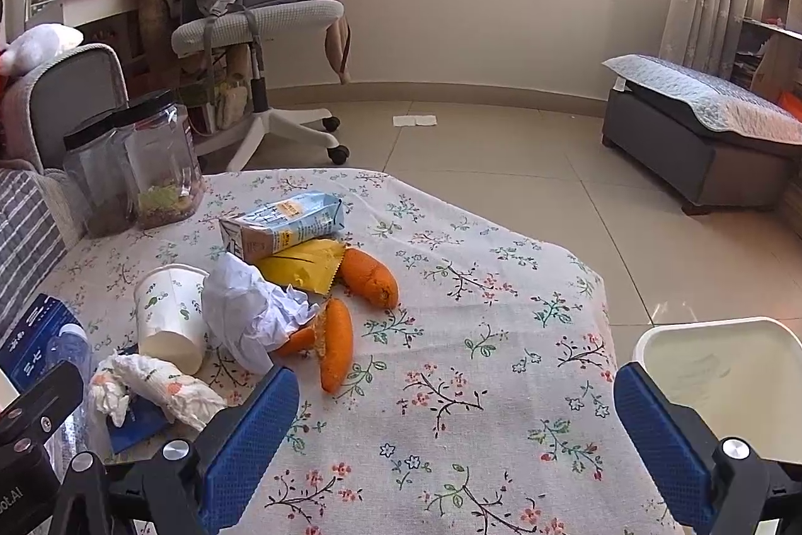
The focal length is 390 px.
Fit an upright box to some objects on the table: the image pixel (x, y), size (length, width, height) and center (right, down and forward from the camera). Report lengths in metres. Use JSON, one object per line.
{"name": "orange carrot", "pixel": [333, 325], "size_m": [0.074, 0.027, 0.018], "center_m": [-0.048, 0.056, 0.269]}
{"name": "orange carrot", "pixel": [363, 275], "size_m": [0.069, 0.030, 0.018], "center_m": [-0.029, 0.009, 0.323]}

